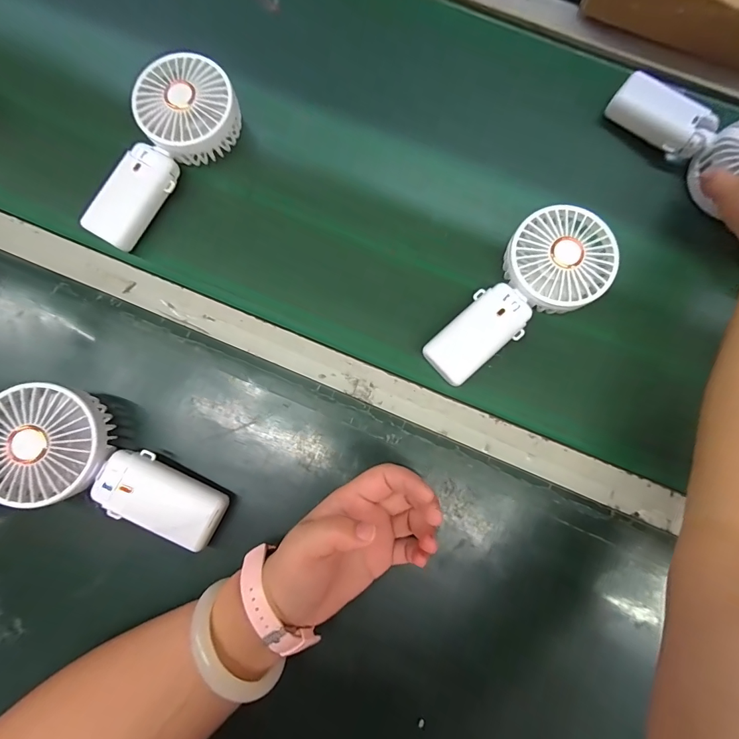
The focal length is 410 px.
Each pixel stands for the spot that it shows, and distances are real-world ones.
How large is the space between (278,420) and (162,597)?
0.161m

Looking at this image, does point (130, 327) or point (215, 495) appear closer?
point (215, 495)

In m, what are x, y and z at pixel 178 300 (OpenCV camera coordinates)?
(-0.169, -0.061, 0.358)

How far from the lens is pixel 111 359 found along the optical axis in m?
0.345

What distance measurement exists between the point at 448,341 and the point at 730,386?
192 mm

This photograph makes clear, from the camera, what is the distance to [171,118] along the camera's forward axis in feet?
1.173

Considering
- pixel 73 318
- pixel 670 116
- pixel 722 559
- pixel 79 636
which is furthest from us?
pixel 670 116

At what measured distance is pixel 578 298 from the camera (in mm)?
336

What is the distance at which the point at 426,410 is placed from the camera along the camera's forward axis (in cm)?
35.0

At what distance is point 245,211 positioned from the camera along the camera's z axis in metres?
0.466

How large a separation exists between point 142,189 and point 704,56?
1.886 feet

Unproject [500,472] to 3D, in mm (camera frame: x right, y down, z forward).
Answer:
(108, 85, 334)

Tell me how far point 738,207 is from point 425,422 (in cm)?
29.5

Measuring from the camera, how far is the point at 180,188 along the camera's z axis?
39.5cm

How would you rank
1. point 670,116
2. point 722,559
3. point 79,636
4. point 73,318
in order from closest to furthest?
point 722,559 < point 79,636 < point 73,318 < point 670,116

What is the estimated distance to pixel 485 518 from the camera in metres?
0.328

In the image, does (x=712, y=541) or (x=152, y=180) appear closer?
(x=712, y=541)

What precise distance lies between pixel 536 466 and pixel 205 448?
0.277 metres

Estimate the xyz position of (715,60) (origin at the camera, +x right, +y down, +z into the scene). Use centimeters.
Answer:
(35.8, -31.9, 41.9)

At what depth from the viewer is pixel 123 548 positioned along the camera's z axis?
31.7 centimetres

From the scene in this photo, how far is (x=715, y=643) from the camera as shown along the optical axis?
199 millimetres

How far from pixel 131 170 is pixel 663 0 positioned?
51.3 cm
